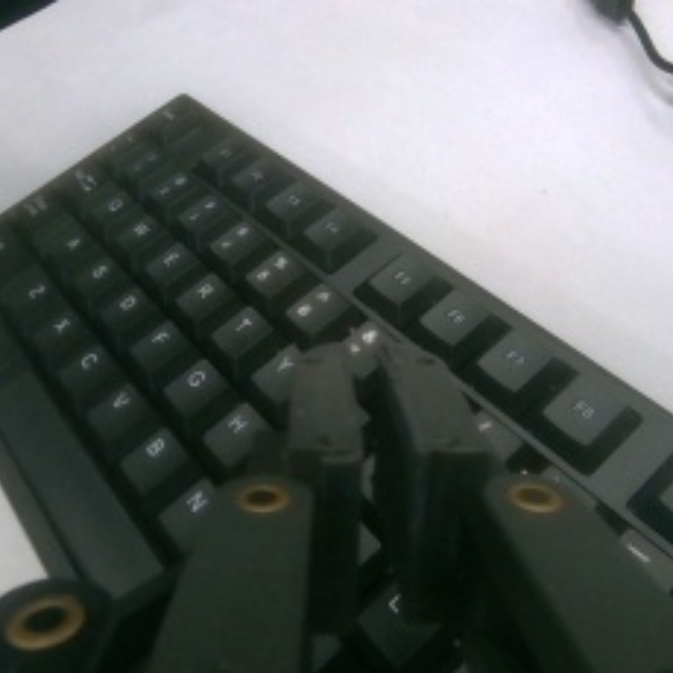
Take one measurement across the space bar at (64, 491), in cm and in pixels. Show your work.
True span: about 1.6 cm
Edge pixels: (42, 506), (96, 471)
Span in pixels = sqrt((96 - 42)^2 + (506 - 471)^2) = 64 px
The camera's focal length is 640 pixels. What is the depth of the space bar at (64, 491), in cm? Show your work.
Depth = focal length * true span / span in pixels = 640 * 1.6 / 64 = 16.0 cm
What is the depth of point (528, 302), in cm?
18.7
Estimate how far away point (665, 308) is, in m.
0.177
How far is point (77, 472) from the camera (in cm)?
15.9
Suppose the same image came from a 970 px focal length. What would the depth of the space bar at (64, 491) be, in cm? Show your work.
Depth = focal length * true span / span in pixels = 970 * 1.6 / 64 = 24.2 cm
